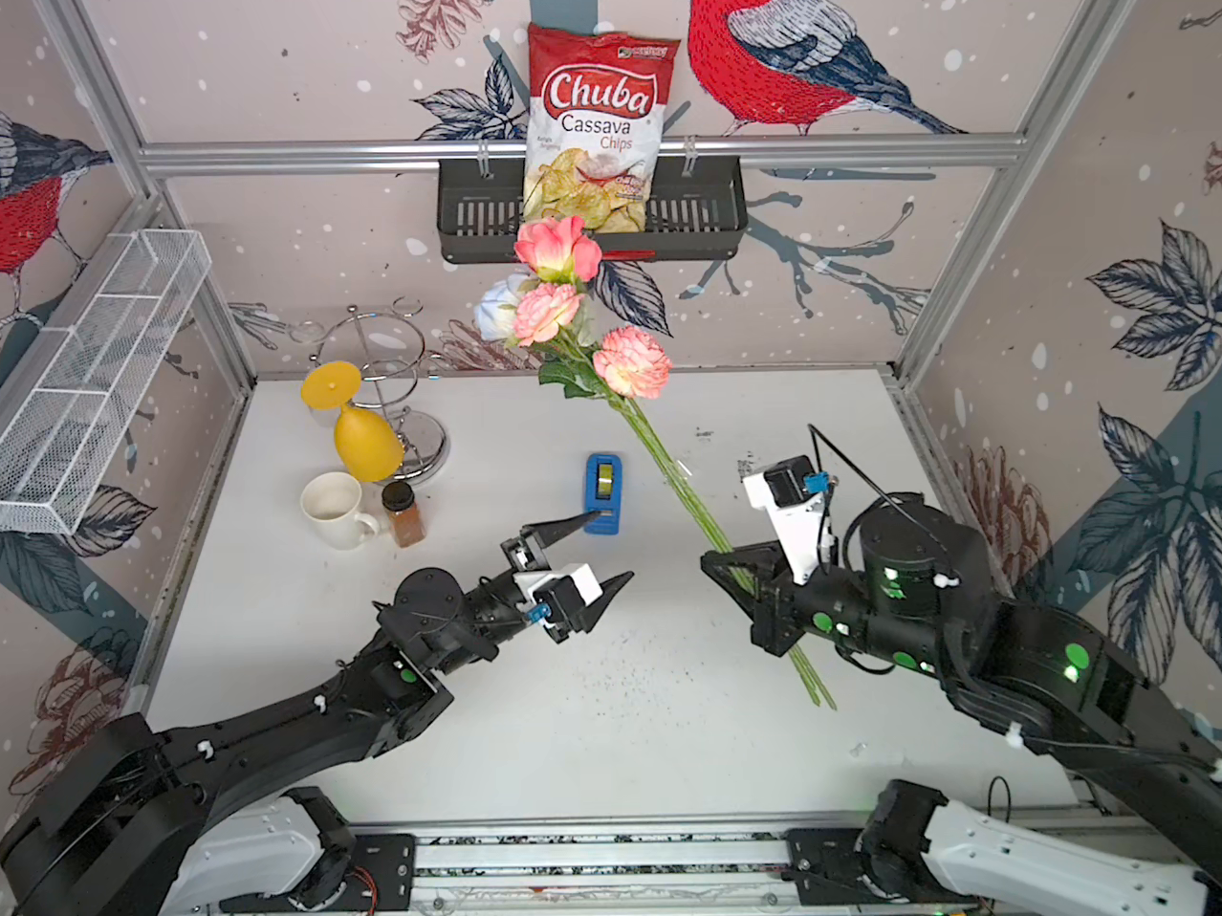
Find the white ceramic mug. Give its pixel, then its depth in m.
(331, 498), 0.989 m
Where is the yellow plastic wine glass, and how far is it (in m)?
(366, 446), 0.921 m
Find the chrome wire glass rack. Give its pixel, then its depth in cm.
(385, 347), 123.4 cm
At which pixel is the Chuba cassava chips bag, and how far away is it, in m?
(593, 135), 0.857 m
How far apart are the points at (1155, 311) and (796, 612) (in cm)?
57.7
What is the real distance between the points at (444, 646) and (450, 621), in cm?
4.2
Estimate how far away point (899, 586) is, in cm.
44.9
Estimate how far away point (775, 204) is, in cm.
104.3
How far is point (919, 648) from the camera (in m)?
0.48
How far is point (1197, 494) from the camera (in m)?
0.71
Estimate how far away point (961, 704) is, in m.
0.44
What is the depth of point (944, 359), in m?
1.18
